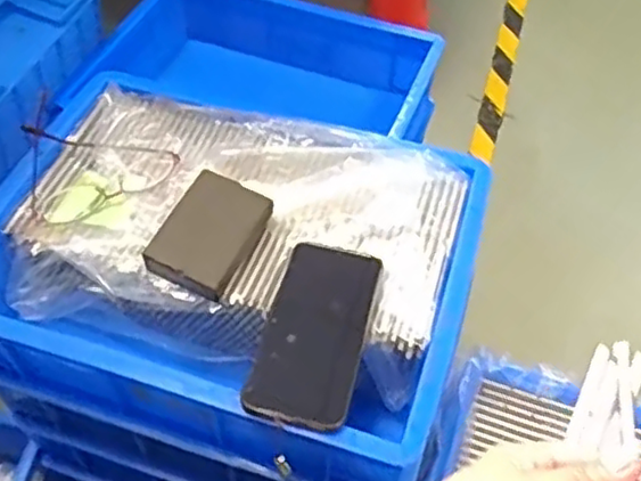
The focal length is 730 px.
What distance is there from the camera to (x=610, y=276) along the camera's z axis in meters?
1.146

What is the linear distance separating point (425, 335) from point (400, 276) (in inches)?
2.30

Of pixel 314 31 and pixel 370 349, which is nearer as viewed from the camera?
pixel 370 349

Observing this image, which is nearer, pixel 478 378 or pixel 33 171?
pixel 33 171

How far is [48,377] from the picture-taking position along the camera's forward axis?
2.047ft

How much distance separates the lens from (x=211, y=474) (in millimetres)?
712

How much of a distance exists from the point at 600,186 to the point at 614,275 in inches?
6.89

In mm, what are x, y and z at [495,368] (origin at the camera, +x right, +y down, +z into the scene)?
(181, 132, 758)

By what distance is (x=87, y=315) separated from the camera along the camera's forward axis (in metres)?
0.635

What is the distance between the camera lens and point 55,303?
0.634 meters

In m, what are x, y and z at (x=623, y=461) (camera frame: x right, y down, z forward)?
(0.144, 0.105, 0.350)

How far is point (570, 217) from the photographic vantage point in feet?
3.988

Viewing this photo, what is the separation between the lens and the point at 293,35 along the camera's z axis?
100.9 centimetres

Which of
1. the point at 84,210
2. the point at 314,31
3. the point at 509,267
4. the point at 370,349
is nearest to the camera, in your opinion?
the point at 370,349

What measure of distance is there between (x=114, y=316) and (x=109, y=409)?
80mm

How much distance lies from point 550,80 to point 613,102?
0.398ft

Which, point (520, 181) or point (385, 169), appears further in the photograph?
point (520, 181)

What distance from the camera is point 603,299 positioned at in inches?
44.00

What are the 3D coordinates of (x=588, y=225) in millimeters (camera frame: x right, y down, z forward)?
(442, -25, 1208)

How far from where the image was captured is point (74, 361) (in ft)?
1.849

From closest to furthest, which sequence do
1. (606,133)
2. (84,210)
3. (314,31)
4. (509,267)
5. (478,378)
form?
1. (84,210)
2. (478,378)
3. (314,31)
4. (509,267)
5. (606,133)

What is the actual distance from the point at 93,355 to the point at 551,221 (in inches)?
34.12

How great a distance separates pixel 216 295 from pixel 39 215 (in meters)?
0.181
